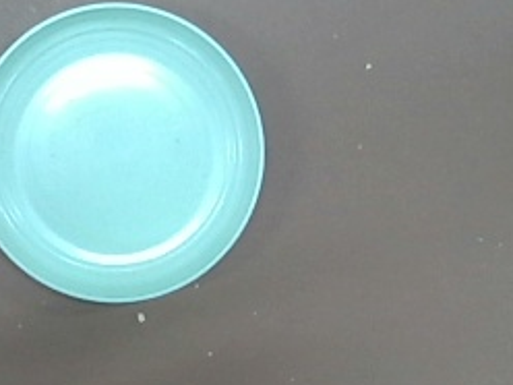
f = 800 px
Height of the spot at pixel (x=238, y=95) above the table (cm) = 2.1
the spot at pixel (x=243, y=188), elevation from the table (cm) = 1.9
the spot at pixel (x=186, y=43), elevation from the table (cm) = 1.9
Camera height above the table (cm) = 56.0
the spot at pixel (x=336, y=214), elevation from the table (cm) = 0.0
